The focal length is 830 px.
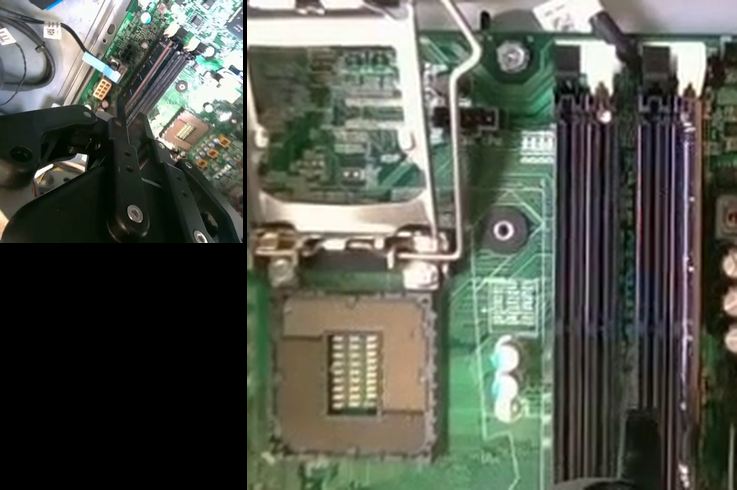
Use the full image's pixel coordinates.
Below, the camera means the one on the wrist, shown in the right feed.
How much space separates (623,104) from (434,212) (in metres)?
0.052

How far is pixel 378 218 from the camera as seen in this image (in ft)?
0.687

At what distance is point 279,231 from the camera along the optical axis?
0.214 meters

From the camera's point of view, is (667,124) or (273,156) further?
(273,156)

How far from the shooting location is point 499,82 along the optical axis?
20.6 centimetres

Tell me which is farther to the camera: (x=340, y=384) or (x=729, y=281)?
(x=340, y=384)

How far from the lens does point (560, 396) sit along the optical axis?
206 millimetres

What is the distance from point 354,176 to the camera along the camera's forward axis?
8.48 inches

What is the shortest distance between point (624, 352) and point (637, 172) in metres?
0.044

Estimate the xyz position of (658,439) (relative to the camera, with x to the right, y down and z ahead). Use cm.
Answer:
(3.1, 3.6, 15.4)

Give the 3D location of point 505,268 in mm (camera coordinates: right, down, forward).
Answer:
(4, 6, 212)

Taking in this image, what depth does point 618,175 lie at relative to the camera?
199 mm

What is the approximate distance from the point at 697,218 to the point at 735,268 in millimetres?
15

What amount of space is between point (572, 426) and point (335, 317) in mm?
65

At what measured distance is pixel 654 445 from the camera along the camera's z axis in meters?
0.149

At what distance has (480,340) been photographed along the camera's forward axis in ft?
0.705
